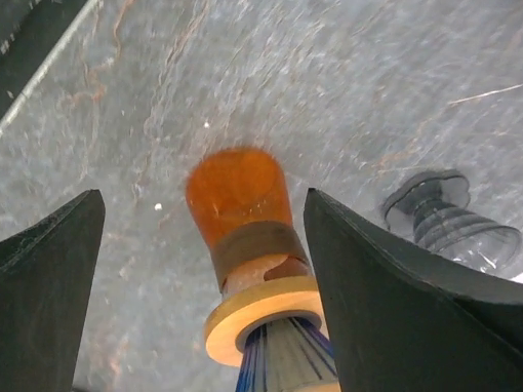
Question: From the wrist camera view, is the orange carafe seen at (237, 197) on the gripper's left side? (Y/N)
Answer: N

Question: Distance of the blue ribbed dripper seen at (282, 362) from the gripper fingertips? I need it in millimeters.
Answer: The distance from the fingertips to the blue ribbed dripper seen at (282, 362) is 151 mm.

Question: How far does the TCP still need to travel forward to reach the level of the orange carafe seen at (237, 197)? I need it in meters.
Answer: Counting only the direction the gripper points, the orange carafe seen at (237, 197) is ahead of the jaw tips by 0.109 m.

